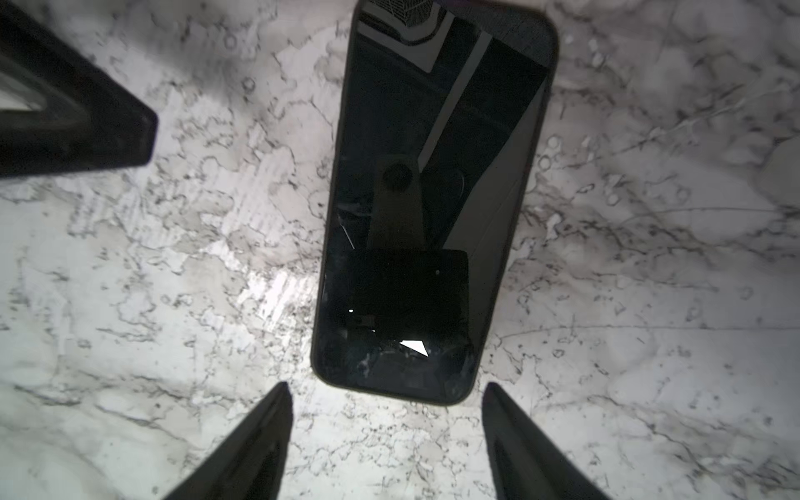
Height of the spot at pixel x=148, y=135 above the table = 39mm
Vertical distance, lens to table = 121mm
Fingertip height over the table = 37mm
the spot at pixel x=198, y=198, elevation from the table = 0mm
